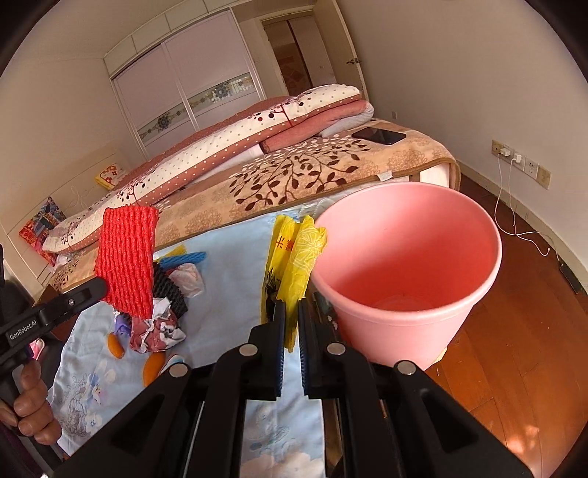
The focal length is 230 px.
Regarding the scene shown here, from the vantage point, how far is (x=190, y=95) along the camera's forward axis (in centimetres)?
200.7

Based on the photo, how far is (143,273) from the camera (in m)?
0.15

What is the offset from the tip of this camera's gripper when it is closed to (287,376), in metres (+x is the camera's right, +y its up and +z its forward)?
(-0.005, -0.078, 0.054)

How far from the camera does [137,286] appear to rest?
14.9 centimetres

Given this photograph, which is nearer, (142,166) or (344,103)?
(344,103)

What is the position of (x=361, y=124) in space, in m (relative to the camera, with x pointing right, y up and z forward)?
(0.229, 0.416, 0.646)

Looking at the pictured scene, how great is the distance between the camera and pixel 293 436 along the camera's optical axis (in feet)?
0.44

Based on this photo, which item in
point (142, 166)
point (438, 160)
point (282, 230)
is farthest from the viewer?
point (142, 166)

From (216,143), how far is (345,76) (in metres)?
2.68

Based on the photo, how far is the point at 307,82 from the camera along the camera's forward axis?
277.3 centimetres

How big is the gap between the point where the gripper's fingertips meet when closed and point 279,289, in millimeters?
16

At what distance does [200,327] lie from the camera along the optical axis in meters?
0.25

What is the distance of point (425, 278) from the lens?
0.33 meters

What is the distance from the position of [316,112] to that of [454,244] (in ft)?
1.78

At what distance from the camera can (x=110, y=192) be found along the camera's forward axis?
131.6 cm

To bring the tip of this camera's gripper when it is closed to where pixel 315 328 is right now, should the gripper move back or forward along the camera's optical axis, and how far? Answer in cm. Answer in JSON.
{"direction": "back", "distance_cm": 3.5}

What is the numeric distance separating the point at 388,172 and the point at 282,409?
0.46m

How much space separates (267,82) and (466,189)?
2.65 metres

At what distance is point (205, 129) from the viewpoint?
1.54 metres

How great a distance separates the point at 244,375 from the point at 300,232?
0.10 metres

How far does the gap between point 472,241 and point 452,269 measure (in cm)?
6.8

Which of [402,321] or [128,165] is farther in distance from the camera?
[128,165]

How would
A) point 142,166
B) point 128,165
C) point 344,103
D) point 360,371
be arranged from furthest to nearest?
point 128,165 → point 142,166 → point 344,103 → point 360,371

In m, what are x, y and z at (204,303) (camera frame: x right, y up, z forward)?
(-0.118, -0.073, 0.286)

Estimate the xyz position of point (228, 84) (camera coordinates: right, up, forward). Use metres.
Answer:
(-0.722, 1.868, 1.992)

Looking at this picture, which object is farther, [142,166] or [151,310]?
[142,166]

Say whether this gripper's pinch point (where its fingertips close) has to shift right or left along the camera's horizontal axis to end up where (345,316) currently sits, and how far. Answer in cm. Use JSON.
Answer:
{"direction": "right", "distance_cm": 4.7}
